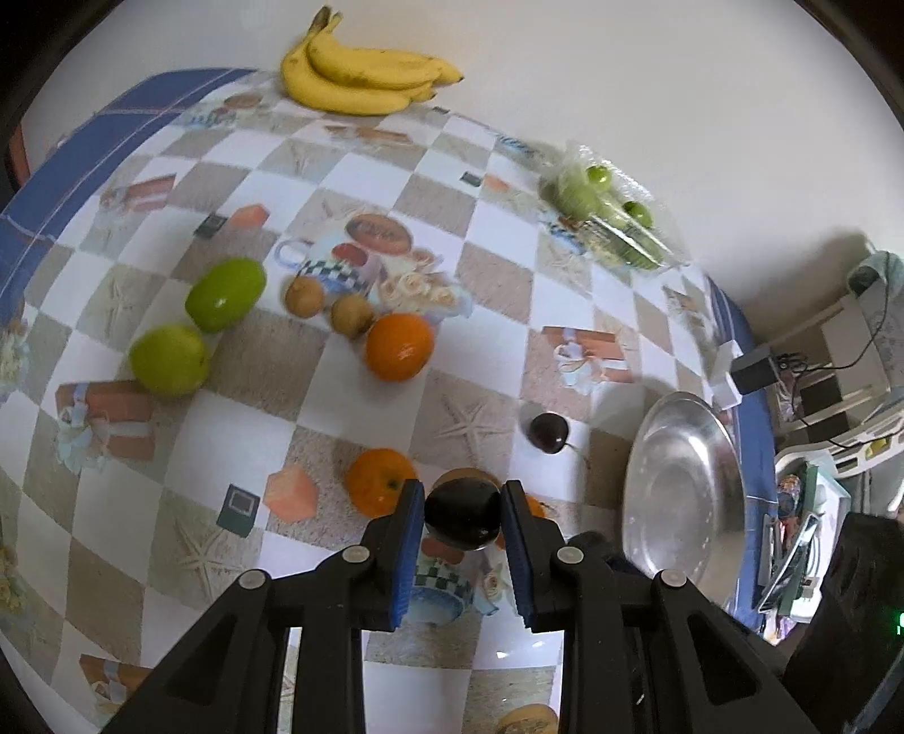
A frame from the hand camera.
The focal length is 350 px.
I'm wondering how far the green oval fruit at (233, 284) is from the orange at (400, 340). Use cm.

About 10.3 cm.

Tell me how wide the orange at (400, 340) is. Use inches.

roughly 1.5 in

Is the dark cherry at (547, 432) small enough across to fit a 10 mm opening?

nope

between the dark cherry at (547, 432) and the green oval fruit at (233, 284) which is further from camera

Probably the dark cherry.

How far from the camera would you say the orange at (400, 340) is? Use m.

Maybe 0.181 m.

